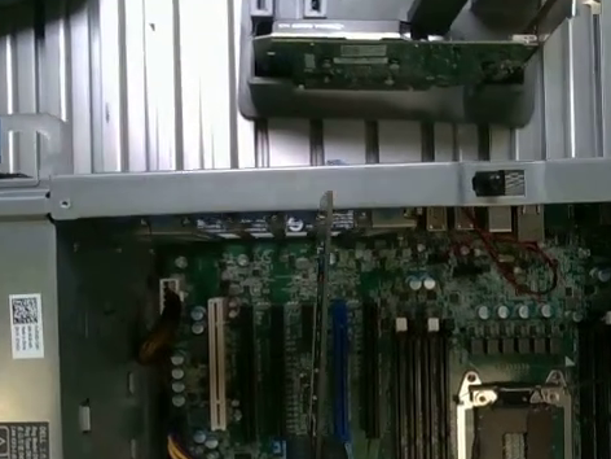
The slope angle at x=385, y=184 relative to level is 1 deg.
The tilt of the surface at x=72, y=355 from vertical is 0 deg.
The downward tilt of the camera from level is 85 deg.
